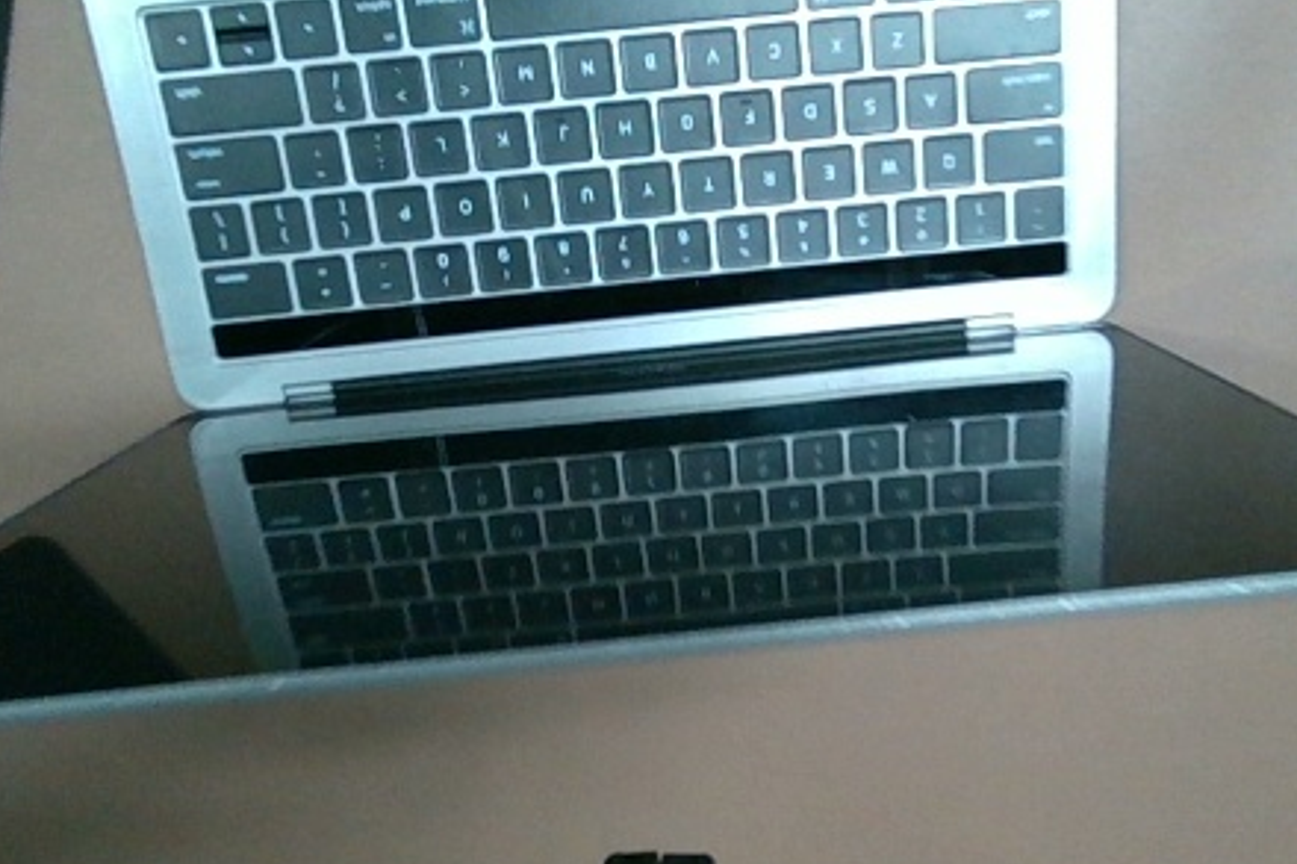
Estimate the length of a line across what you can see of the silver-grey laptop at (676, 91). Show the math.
Physical size ≈ 30.3 cm
Endpoints: (107, 91), (1112, 91)
Apparent size = 1112 - 107 = 1005 px
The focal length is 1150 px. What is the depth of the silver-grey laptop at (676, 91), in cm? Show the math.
Distance = focal length × physical size / apparent size = 1150 × 30.3 / 1005 = 34.7 cm
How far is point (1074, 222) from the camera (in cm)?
36.3
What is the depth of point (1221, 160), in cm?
36.5
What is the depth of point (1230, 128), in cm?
36.2
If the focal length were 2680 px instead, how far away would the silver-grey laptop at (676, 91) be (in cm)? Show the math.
Distance = focal length × physical size / apparent size = 2680 × 30.3 / 1005 = 80.8 cm
